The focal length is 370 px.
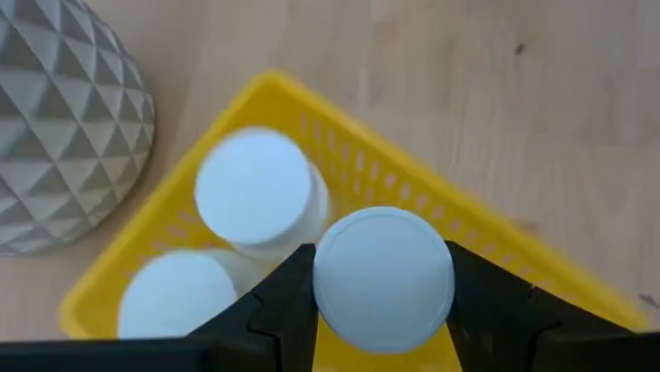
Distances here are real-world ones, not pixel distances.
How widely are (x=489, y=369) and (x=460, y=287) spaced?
0.018m

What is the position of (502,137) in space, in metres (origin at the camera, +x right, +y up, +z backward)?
(0.087, 0.025, -0.183)

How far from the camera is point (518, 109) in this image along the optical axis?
187mm

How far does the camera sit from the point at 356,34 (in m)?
0.209

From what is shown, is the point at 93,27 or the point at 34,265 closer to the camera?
the point at 93,27

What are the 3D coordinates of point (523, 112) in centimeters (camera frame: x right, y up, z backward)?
(9.9, 3.8, -18.6)

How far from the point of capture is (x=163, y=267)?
10.6cm

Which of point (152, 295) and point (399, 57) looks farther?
point (399, 57)

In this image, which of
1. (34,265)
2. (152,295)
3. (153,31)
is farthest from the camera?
(153,31)

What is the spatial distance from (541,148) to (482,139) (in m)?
0.028

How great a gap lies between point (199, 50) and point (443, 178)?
15.4 cm

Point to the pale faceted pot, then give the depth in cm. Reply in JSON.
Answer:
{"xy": [42, 117], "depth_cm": 12.7}

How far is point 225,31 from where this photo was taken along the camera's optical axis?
216mm

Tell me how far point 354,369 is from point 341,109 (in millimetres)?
125

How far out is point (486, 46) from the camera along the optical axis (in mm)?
201

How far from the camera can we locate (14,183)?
13.2cm

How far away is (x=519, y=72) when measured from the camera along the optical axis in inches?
7.68

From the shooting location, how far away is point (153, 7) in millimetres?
226
